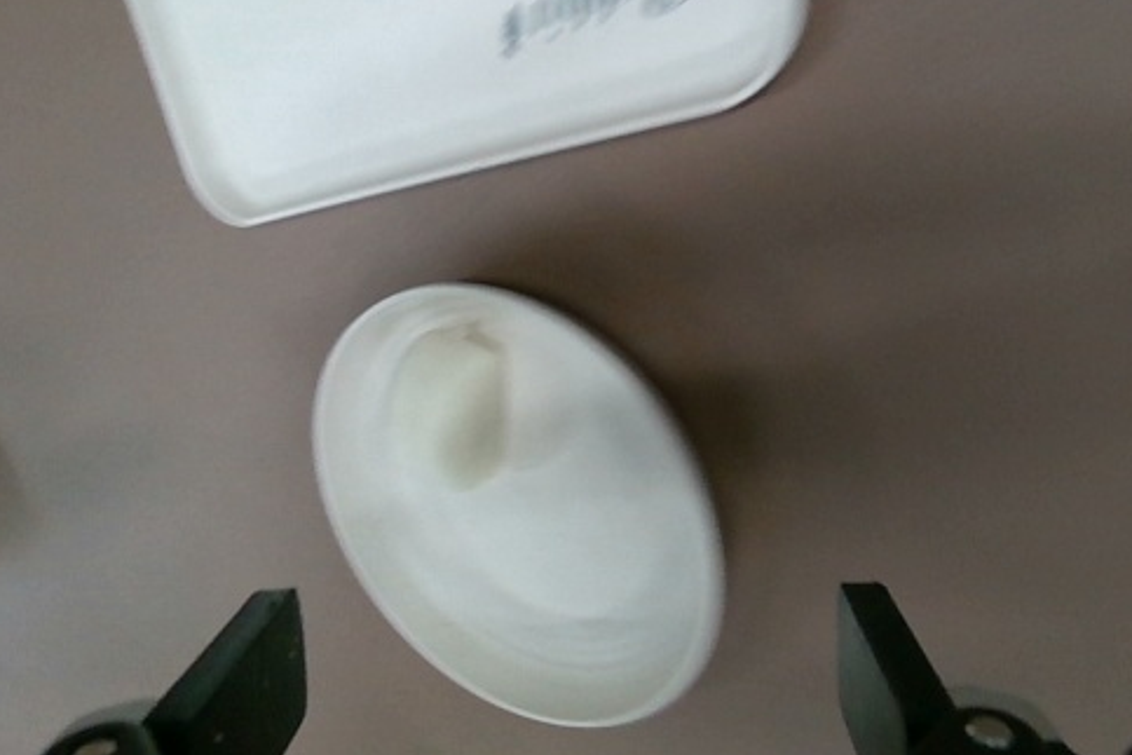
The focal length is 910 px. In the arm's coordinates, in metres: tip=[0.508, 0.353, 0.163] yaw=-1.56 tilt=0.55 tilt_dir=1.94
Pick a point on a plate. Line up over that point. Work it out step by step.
Plate: pixel (580, 585)
Going straight down, the gripper lands at: (837, 323)
Offset right in the picture: about -0.093 m
Offset up in the picture: about -0.123 m
Picture right, in the arm's axes = (cos(yaw), sin(yaw)) = (cos(-1.56), sin(-1.56)) = (0.011, -1.000)
Picture up, in the arm's axes = (-sin(yaw), cos(yaw)) = (1.000, 0.011)
Move = offset right * picture right + offset up * picture up = -0.093 * (0.011, -1.000) + (-0.123) * (1.000, 0.011) = (-0.124, 0.092) m
Goal = tip + move = (0.508, 0.353) + (-0.124, 0.092) = (0.384, 0.445) m
Length of the move = sqrt((-0.124)^2 + 0.092^2) = 0.154 m
Lined up before moving (within 0.02 m)? 0.154 >= 0.02, so no
